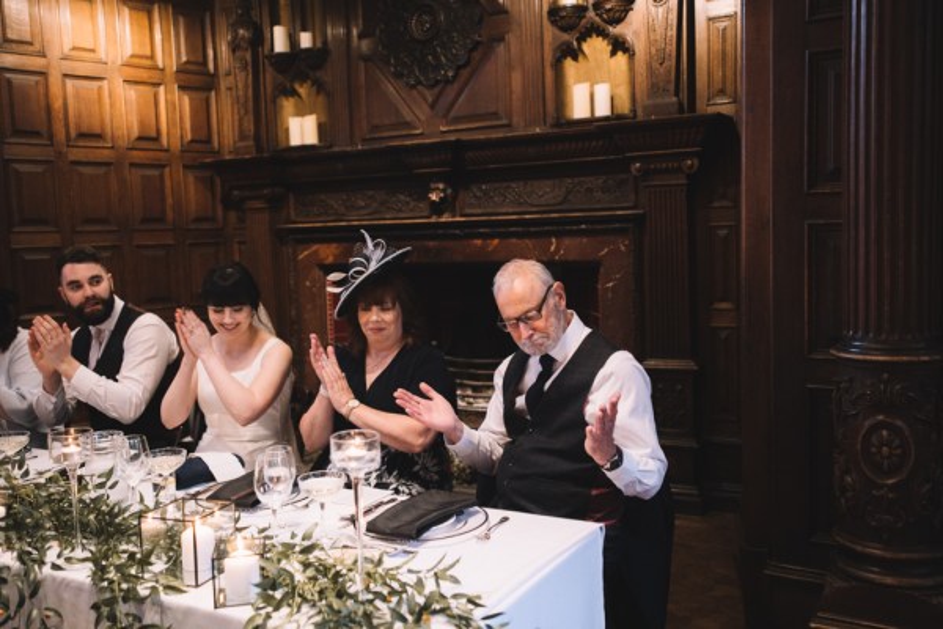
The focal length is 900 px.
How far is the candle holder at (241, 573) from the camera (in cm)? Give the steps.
Edge pixels: (244, 528), (235, 606)
True size ≈ 13.8 cm
Size in the image = √((244 − 235)² + (606 − 528)²) = 79 px
Distance from the camera = focal length × true size / size in the image = 900 × 13.8 / 79 = 157.2 cm
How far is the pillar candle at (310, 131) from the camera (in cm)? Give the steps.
Edge pixels: (309, 114), (311, 145)
True size ≈ 18.4 cm
Size in the image = √((311 − 309)² + (145 − 114)²) = 31 px
Distance from the camera = focal length × true size / size in the image = 900 × 18.4 / 31 = 534.2 cm
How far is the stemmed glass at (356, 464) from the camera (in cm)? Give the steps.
Edge pixels: (359, 428), (359, 586)
True size ≈ 29.8 cm
Size in the image = 586 − 428 = 158 px
Distance from the camera = focal length × true size / size in the image = 900 × 29.8 / 158 = 169.7 cm
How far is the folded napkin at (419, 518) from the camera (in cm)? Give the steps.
Edge pixels: (378, 536), (460, 491)
True size ≈ 19.6 cm
Size in the image = √((460 − 378)² + (536 − 491)²) = 94 px
Distance from the camera = focal length × true size / size in the image = 900 × 19.6 / 94 = 187.7 cm
